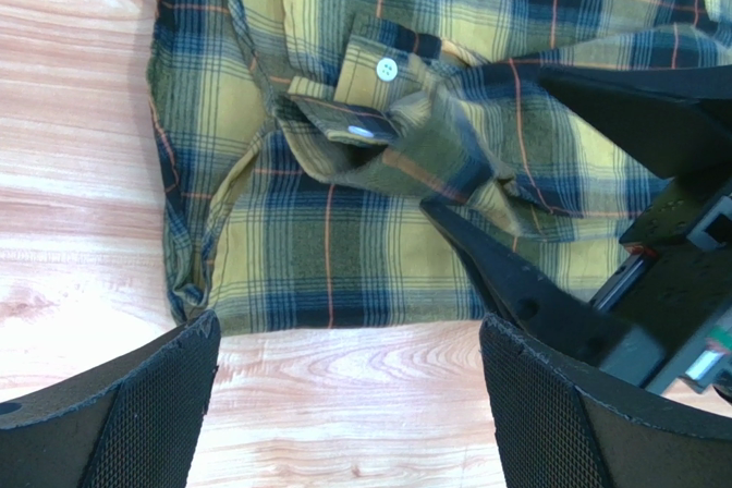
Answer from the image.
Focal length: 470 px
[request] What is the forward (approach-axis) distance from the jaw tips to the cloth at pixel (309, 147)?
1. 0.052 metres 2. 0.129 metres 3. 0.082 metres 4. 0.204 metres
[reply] 2
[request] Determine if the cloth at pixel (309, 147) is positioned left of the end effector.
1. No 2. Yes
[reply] 2
